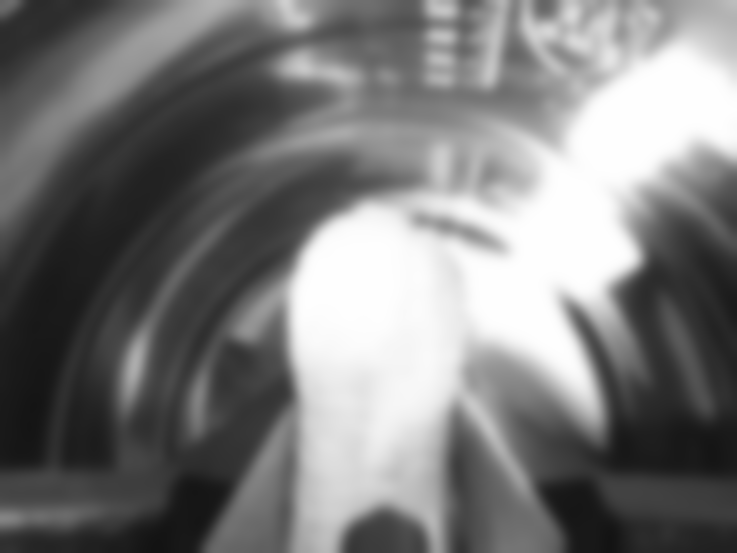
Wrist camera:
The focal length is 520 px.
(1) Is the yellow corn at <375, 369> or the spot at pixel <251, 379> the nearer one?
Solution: The yellow corn at <375, 369>.
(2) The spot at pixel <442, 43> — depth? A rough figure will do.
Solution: About 126 millimetres.
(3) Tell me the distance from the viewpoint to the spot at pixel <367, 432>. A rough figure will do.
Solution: About 99 millimetres.
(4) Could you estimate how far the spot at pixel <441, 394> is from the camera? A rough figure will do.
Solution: About 104 millimetres.
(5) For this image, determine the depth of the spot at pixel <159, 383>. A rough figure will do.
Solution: About 167 millimetres.
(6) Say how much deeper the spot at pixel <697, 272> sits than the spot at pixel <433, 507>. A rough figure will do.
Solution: About 26 millimetres.
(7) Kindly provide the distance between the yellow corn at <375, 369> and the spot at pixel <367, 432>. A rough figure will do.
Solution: About 12 millimetres.
